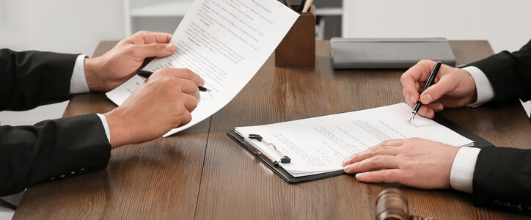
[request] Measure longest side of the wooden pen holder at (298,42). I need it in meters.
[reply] 0.120 meters
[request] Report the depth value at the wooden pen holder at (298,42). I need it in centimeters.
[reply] 156.8 centimeters
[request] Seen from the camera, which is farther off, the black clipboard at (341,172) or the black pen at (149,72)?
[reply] The black pen
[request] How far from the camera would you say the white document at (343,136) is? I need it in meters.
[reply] 1.292 meters
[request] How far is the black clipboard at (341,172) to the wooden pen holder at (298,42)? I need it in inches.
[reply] 16.8 inches
